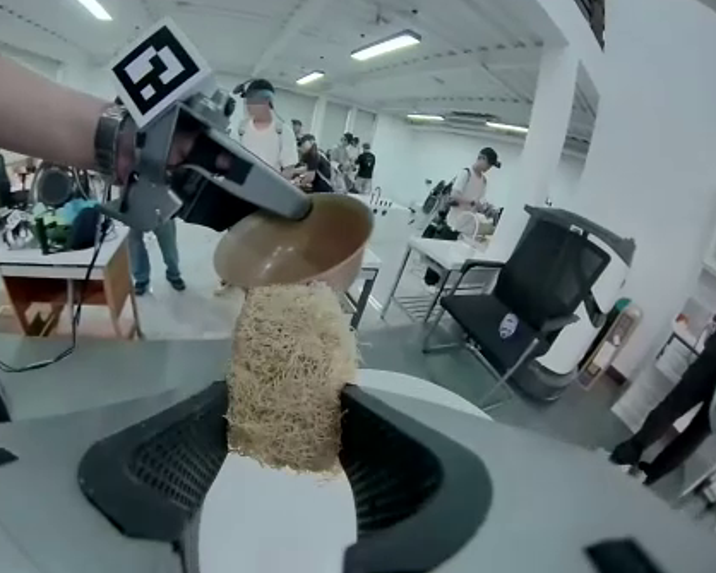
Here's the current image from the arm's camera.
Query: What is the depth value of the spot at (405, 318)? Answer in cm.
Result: 213.8 cm.
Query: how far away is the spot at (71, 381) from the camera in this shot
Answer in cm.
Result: 69.3 cm.
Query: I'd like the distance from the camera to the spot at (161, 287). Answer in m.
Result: 1.698 m.
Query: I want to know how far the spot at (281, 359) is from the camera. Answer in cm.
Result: 9.6 cm.
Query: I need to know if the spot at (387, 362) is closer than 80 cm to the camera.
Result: No.
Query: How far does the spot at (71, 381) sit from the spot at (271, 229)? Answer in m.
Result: 1.394 m.
